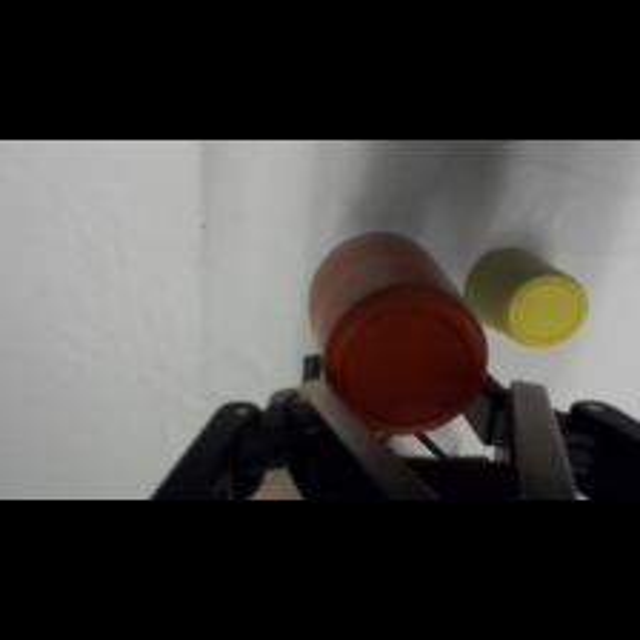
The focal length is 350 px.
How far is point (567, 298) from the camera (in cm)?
25.0
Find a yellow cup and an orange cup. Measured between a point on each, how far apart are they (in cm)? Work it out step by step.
Yellow cup: pixel (527, 295), depth ≈ 25.2 cm
Orange cup: pixel (395, 347), depth ≈ 12.0 cm
Gap in the image plane ≈ 12.8 cm
Depth gap = 25.2 - 12.0 = 13.2 cm
Distance = √(gap in the image plane² + depth gap²) = √(12.8² + 13.2²) = 18.4 cm
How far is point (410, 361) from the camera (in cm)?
12.1
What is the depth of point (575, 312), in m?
0.25
